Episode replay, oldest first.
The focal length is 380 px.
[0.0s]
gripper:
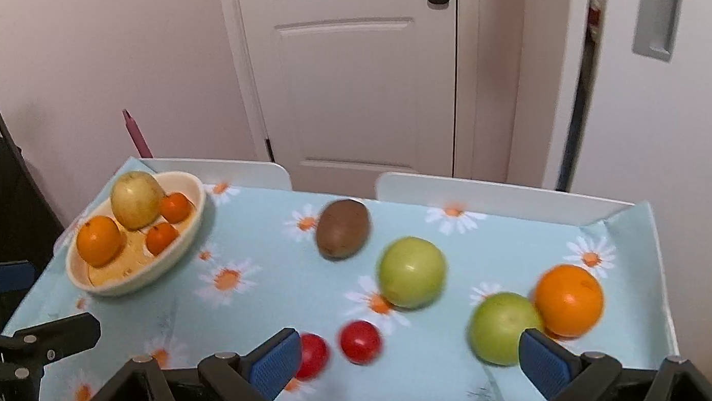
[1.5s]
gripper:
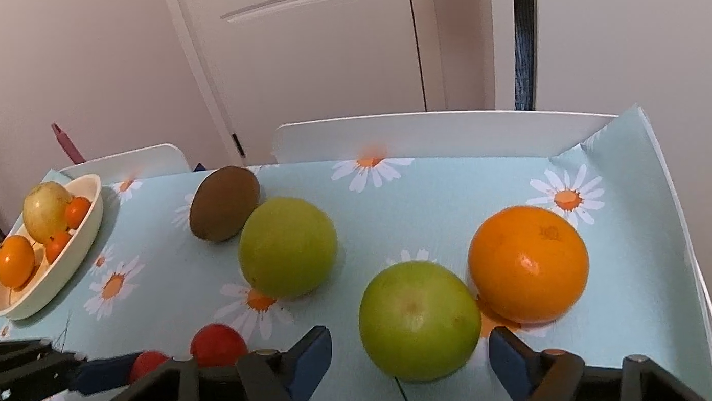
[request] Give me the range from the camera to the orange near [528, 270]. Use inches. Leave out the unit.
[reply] 6.3
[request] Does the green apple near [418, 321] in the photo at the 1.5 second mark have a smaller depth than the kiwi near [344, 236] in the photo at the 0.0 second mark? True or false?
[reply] True.
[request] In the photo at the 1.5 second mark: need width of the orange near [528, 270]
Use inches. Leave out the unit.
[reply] 2.3
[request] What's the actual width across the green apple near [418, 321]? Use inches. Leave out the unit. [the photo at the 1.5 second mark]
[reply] 2.0
